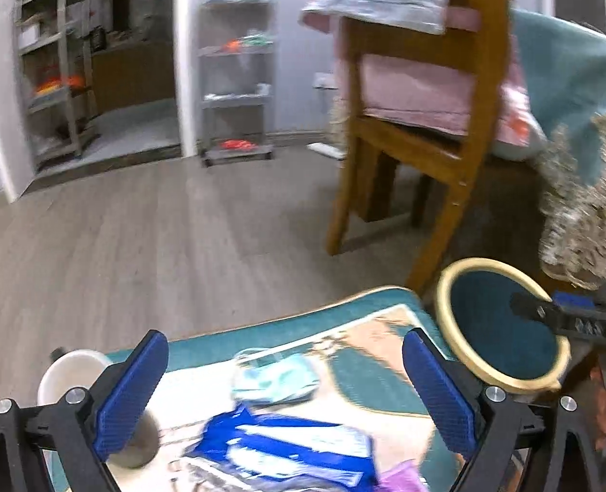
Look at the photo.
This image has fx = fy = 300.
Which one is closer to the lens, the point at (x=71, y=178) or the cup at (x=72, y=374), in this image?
cup at (x=72, y=374)
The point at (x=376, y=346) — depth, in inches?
13.9
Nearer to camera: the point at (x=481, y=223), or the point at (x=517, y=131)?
point at (x=517, y=131)
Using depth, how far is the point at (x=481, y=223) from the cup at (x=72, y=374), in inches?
53.2
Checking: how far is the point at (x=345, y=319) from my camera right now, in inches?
15.1
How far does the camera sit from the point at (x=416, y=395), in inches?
11.7
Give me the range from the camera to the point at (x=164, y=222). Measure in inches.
37.1
